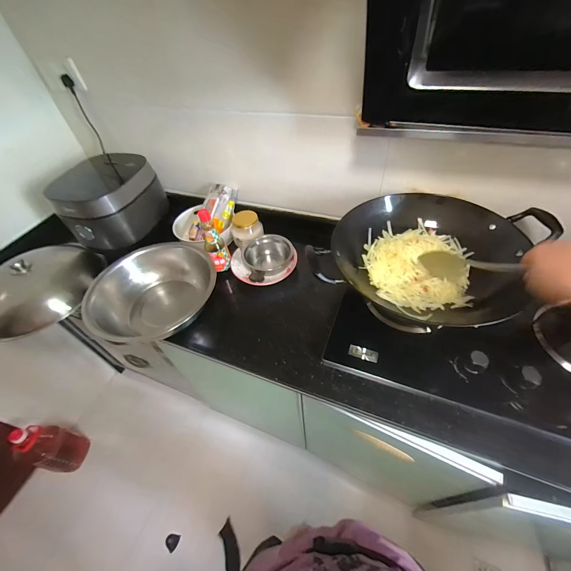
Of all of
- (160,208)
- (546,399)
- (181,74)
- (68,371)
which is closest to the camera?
(546,399)

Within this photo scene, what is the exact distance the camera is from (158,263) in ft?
2.721

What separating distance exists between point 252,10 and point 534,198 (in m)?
1.045

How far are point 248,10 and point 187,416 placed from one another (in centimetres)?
168.0

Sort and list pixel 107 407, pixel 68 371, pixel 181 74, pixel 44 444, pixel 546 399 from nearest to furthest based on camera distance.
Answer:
1. pixel 546 399
2. pixel 181 74
3. pixel 44 444
4. pixel 68 371
5. pixel 107 407

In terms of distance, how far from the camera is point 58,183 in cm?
87.4

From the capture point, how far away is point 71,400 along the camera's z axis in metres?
1.396

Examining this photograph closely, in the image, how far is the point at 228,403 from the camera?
1134 mm

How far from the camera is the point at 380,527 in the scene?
3.523 ft

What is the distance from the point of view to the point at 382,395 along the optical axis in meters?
0.629

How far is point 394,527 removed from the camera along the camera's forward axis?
1.069 metres

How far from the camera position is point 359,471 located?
3.772 ft

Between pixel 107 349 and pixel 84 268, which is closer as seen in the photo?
pixel 84 268

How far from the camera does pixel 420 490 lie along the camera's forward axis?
1.071 m

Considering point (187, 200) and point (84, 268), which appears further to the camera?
point (187, 200)

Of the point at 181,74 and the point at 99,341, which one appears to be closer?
the point at 181,74

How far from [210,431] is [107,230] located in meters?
1.037

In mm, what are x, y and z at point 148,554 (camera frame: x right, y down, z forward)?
(-583, 1147, 1206)

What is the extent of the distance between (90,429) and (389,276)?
1.646m

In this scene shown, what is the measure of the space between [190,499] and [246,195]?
1402mm

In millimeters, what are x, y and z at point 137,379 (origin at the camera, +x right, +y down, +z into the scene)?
(-842, 534, 1616)

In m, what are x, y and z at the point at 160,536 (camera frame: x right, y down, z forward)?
(-0.553, 1.106, 1.249)

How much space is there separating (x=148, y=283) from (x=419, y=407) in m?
0.806
